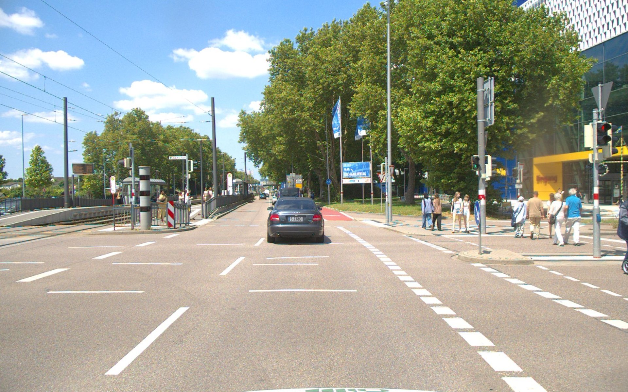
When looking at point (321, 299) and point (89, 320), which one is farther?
point (321, 299)

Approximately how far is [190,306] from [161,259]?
5.55m

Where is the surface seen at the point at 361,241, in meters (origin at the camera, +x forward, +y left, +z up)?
(16.61, -1.32, -1.47)

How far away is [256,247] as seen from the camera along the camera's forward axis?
15.2m

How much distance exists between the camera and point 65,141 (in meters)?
42.1

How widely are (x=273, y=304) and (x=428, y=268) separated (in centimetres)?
478

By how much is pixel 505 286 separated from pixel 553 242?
930cm

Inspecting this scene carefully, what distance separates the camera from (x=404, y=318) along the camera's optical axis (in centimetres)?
643

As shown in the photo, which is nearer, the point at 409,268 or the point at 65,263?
the point at 409,268

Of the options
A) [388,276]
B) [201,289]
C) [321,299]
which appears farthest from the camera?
[388,276]

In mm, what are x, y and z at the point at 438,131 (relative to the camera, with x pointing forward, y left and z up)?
(37321, -8421, 4169)

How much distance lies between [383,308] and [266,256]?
21.1 ft

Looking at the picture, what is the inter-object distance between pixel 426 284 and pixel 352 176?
153 ft

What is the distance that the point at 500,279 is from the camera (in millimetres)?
9705

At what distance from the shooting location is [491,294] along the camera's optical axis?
809 centimetres

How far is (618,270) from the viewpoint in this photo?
1063cm

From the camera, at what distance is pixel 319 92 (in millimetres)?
56752

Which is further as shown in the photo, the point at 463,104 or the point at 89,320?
the point at 463,104

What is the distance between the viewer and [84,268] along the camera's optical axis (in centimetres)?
1072

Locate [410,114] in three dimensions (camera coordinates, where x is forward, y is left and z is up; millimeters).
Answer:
(39307, -6829, 5596)

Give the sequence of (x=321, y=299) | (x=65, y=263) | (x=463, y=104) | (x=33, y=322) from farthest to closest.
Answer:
(x=463, y=104), (x=65, y=263), (x=321, y=299), (x=33, y=322)

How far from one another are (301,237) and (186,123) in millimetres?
29770

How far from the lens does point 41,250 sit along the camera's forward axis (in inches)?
563
